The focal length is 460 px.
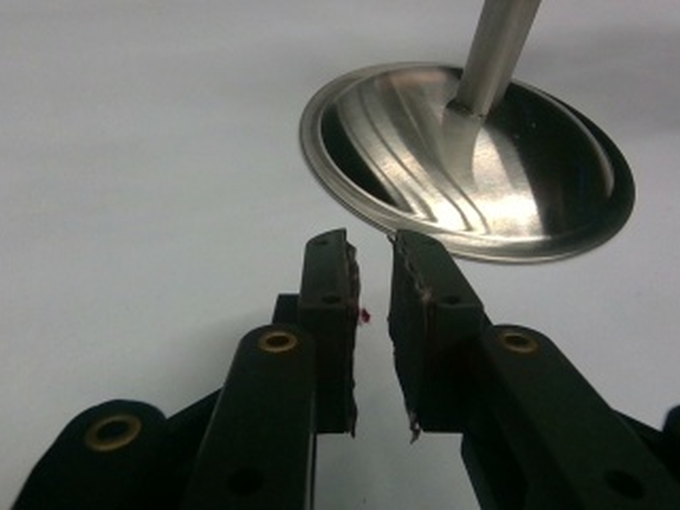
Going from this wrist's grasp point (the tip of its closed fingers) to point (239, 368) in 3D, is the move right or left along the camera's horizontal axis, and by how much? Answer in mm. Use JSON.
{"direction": "left", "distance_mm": 20}

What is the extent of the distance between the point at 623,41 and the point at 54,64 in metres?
0.351

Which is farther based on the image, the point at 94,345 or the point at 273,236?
the point at 273,236

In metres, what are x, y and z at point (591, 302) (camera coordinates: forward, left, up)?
(0.154, -0.083, -0.016)

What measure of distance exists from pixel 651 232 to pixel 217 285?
0.541ft

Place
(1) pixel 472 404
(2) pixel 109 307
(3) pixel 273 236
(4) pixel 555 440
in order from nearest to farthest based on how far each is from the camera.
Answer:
(4) pixel 555 440 → (1) pixel 472 404 → (2) pixel 109 307 → (3) pixel 273 236

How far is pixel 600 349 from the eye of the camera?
0.142 meters

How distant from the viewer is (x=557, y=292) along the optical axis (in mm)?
156

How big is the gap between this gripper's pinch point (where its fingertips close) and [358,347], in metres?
0.027

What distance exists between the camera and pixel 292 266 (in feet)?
0.499

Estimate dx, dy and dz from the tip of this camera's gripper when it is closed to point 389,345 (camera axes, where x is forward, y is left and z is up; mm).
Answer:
(19, -8, -18)

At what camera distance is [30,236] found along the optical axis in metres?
0.150

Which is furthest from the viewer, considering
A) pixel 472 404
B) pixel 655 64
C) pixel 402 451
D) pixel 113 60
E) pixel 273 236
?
pixel 655 64

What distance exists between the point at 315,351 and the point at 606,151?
0.646ft

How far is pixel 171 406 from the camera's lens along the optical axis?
0.116m

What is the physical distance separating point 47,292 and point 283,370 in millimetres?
108

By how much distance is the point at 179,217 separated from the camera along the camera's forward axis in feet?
0.533

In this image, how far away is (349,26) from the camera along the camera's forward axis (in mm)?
291

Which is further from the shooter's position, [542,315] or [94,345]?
[542,315]

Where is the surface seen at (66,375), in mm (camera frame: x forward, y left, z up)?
(119, 72, -32)

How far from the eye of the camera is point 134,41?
25.2 centimetres

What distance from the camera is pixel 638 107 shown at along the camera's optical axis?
0.829 feet

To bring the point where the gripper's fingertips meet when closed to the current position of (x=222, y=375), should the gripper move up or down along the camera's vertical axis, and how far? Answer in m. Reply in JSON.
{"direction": "down", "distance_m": 0.025}

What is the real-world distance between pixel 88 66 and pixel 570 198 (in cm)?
23.4

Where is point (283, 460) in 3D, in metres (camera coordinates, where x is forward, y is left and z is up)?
(0.049, 0.006, -0.022)

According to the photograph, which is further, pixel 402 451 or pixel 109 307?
pixel 109 307
